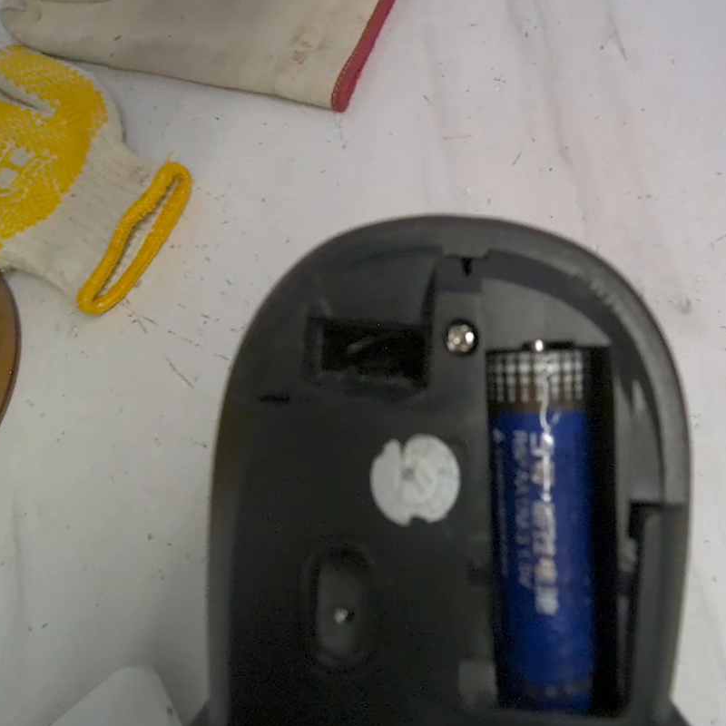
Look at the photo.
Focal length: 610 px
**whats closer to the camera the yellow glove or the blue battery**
The blue battery.

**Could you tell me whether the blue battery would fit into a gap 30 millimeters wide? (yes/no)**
Yes.

